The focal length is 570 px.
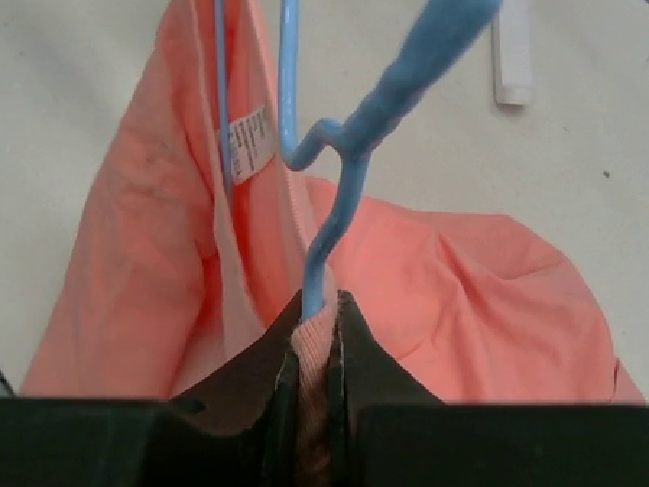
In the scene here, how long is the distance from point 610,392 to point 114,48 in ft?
1.579

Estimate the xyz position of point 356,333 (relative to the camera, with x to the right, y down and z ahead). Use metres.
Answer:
(0.006, 0.018, 0.112)

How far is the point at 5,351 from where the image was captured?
0.379 meters

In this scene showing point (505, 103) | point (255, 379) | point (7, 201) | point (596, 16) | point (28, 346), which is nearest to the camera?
point (255, 379)

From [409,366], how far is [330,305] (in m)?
0.279

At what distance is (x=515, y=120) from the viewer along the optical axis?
51.0 cm

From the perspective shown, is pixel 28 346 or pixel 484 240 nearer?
pixel 28 346

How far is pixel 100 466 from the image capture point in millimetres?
32

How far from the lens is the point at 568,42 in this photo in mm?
558

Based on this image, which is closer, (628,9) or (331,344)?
(331,344)

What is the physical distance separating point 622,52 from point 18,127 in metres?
0.565

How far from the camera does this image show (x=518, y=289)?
42.0cm

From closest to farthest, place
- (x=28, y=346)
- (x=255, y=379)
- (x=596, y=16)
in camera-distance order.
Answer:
(x=255, y=379), (x=28, y=346), (x=596, y=16)

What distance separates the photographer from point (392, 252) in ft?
1.398

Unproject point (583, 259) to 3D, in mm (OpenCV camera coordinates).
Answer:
(216, 13, 463)

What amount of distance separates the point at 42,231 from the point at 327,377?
1.254ft

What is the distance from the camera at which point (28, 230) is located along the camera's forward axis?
414mm

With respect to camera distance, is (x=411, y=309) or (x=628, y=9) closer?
(x=411, y=309)

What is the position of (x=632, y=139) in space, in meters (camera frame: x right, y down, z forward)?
(0.291, -0.098, 0.520)

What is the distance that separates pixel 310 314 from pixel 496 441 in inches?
3.60

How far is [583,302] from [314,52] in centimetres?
31.3

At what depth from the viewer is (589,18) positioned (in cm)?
57.6

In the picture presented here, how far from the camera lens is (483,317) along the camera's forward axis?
0.414 meters
